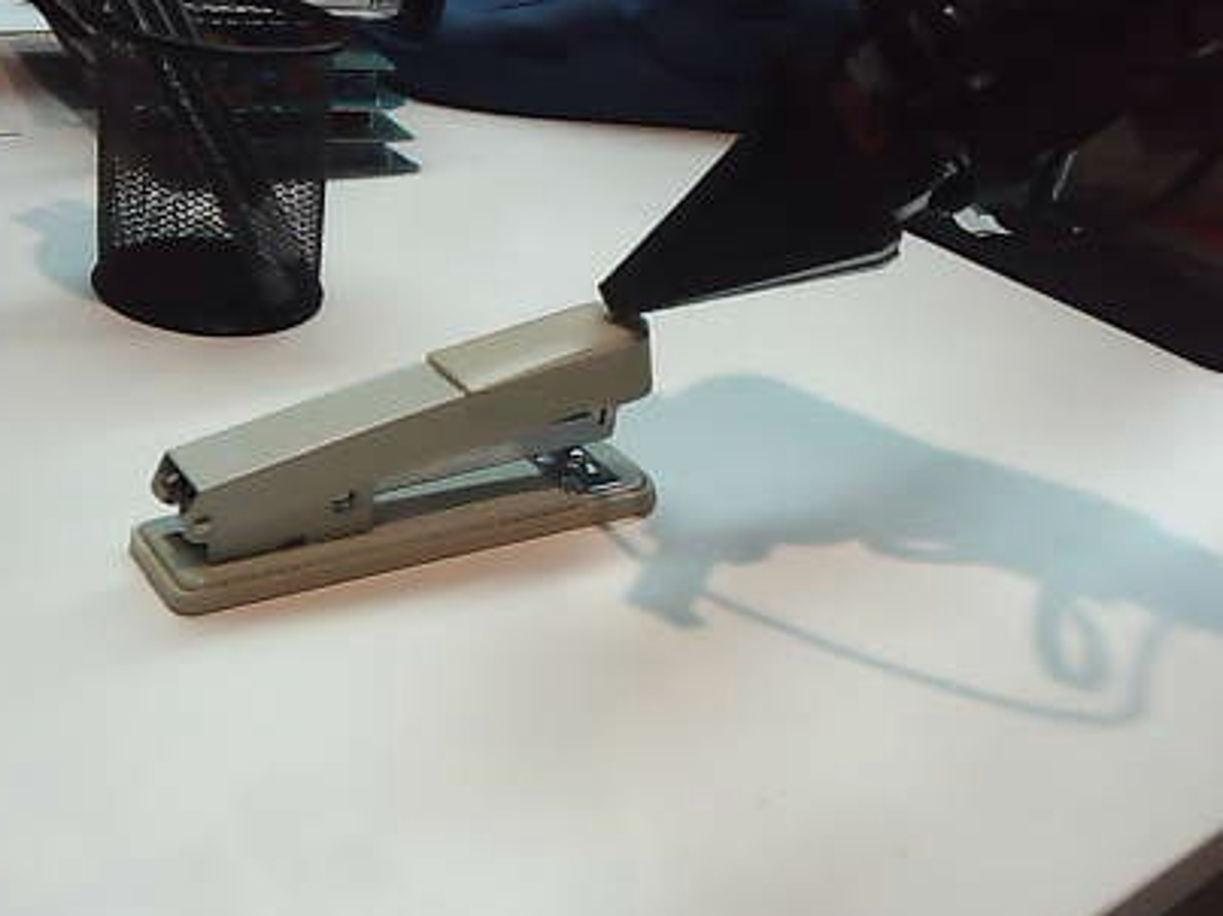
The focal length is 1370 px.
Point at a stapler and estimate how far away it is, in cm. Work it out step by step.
Position in the image: (477, 447)
Edges: (375, 380), (416, 561)
Size in pixels = √((416 - 375)² + (561 - 380)²) = 186 px
Actual size ≈ 5.1 cm
Distance from the camera = focal length × actual size / size in pixels = 1370 × 5.1 / 186 = 37.6 cm
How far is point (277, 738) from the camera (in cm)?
31.7
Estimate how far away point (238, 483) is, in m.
0.35
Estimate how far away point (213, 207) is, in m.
0.47
